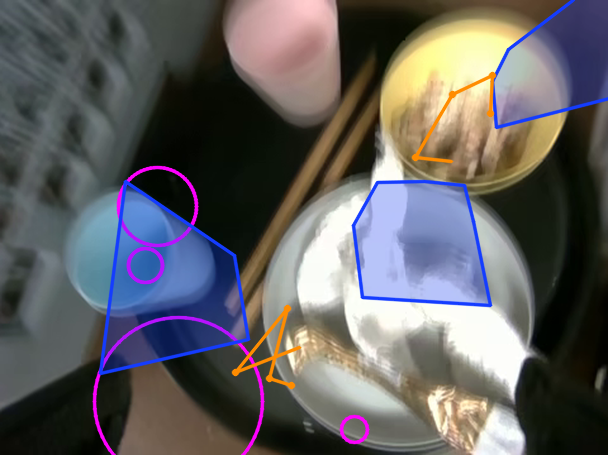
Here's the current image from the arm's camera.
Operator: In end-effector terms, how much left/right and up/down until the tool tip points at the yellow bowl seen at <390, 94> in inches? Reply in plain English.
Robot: Move 2.0in to the right and 1.4in up.
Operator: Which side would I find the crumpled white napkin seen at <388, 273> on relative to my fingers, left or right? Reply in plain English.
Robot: Right, no doubt.
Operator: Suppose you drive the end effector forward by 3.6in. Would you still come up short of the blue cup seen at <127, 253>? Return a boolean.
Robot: true
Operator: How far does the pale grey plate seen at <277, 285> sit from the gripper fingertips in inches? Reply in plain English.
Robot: I estimate 9.0in.
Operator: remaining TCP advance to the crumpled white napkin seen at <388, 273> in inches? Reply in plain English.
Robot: About 7.8in, forward only.
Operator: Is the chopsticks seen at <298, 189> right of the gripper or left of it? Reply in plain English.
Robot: I'd say left.
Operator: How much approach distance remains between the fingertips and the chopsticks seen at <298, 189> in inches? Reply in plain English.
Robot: Close to 9.8in.
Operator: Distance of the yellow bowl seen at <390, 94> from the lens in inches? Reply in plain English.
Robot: 11.9in or so.
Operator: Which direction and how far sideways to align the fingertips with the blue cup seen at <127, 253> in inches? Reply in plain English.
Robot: That's 5.6in to the left.
